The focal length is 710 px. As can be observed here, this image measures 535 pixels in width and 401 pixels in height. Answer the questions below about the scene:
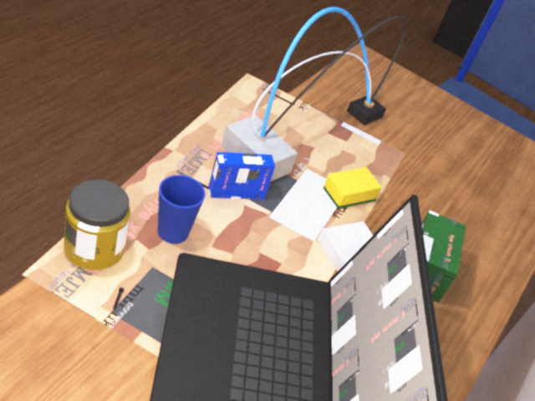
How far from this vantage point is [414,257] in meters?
0.898

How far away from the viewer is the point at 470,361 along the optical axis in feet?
3.520

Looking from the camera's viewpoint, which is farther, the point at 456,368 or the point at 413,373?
the point at 456,368

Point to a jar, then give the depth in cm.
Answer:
(96,225), 95.6 cm

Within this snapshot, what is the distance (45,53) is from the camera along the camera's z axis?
9.341 ft

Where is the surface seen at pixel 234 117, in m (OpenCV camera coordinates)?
(-0.063, -0.160, 1.359)

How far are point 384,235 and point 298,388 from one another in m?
0.242

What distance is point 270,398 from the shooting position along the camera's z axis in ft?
3.047

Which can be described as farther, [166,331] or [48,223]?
[48,223]

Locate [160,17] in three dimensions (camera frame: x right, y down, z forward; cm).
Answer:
(-49.2, -83.6, 324.0)

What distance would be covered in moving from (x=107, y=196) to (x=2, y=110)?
1753mm

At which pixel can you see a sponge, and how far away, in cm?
(352, 187), 123.8 cm

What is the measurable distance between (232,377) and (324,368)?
0.439 ft

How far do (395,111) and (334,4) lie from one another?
239.6 cm

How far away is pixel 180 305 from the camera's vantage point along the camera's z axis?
1001 mm

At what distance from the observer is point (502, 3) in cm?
234.4

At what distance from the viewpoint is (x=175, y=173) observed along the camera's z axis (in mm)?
1209

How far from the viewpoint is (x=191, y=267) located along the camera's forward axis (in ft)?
3.461

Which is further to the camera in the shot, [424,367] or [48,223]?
[48,223]
